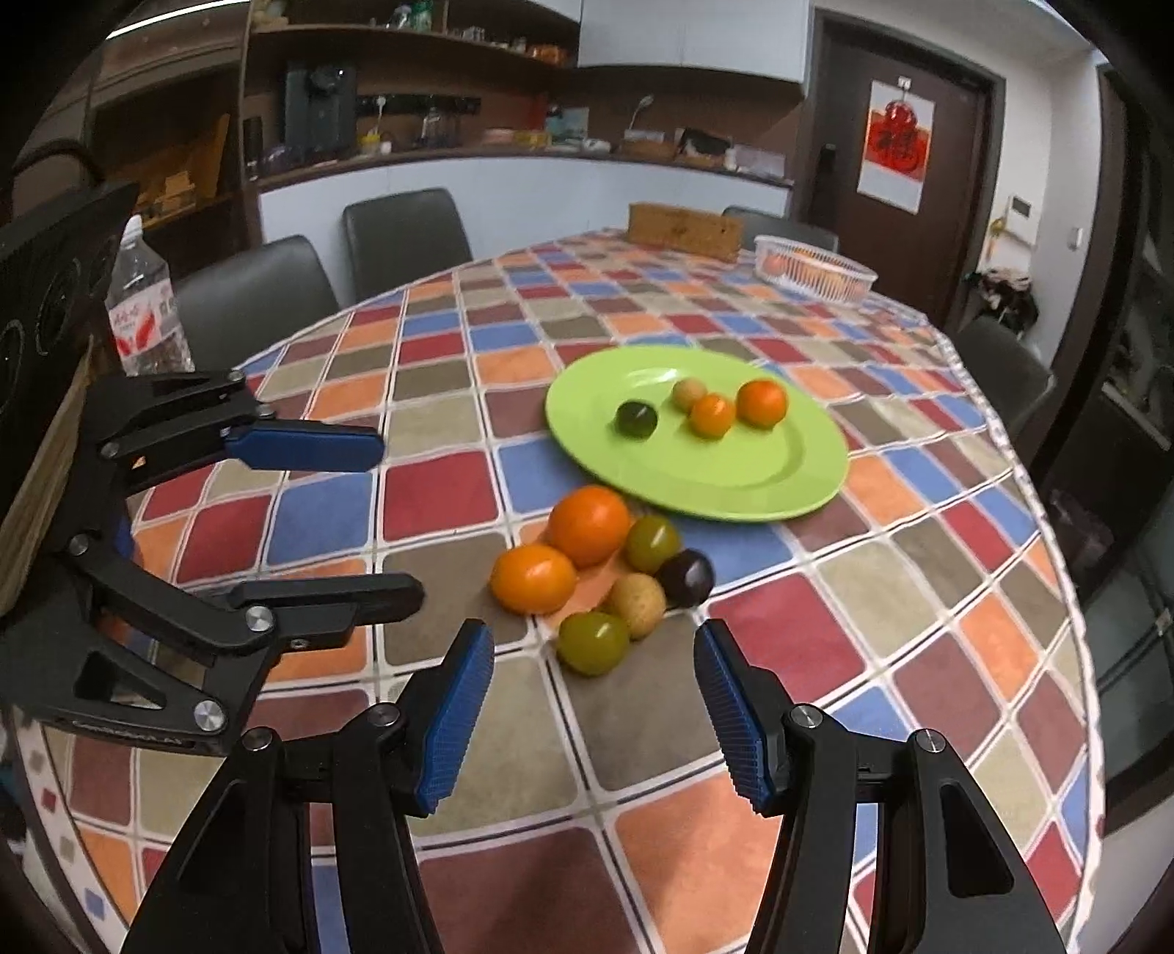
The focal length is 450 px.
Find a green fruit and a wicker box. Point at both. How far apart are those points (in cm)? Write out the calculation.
Green fruit: at (593, 641), depth ≈ 17.0 cm
Wicker box: at (662, 227), depth ≈ 85.0 cm
Offset in the image plane ≈ 68.0 cm
Depth offset = 85.0 - 17.0 = 68.0 cm
Straight-line distance = √(offset in the image plane² + depth offset²) = √(68.0² + 68.0²) = 96.2 cm
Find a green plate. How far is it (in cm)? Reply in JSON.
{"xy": [784, 472], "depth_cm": 28.2}
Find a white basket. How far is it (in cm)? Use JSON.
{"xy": [797, 266], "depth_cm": 69.5}
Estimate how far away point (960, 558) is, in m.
0.243
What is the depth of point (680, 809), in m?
0.140
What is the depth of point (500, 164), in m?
1.199
